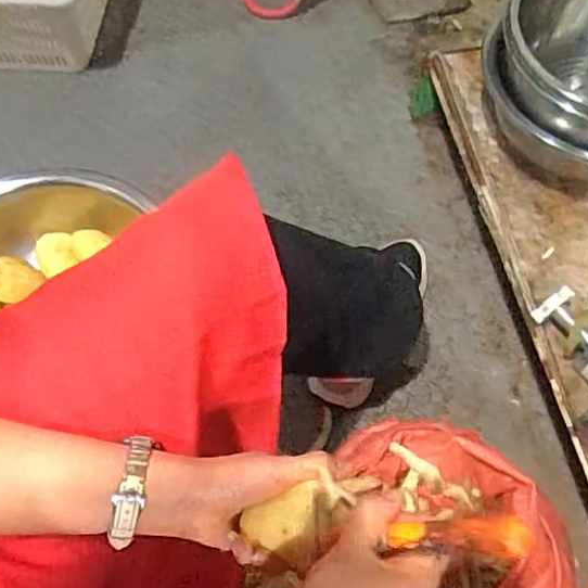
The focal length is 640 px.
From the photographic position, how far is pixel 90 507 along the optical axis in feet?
1.314

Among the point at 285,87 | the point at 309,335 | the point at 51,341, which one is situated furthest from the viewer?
the point at 285,87

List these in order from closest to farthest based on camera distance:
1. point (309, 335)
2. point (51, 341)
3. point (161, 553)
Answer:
point (51, 341) → point (161, 553) → point (309, 335)

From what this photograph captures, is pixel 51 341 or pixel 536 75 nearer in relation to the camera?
pixel 51 341

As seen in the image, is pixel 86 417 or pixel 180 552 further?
pixel 180 552

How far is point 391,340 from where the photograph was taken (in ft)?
2.373

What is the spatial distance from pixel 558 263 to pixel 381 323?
10.48 inches

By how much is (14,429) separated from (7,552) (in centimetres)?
9.2

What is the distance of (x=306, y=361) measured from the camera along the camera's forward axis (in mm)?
654

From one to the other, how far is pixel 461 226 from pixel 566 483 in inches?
15.91

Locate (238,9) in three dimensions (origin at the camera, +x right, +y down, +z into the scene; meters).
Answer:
(-0.105, -0.533, 1.216)

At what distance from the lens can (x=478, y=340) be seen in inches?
35.39

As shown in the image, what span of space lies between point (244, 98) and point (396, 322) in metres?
0.558

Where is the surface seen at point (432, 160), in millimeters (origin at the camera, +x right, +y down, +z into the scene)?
(228, -219, 1061)

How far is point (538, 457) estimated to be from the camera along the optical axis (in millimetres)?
825

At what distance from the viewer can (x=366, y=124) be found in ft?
3.606

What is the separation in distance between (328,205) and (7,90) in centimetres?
61.0

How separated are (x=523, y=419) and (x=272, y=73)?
0.706m

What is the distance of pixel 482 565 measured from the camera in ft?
2.413

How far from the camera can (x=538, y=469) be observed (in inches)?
32.14

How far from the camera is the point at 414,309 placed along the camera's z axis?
2.393 ft

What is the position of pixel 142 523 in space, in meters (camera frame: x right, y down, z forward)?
(-0.099, 0.151, 0.412)
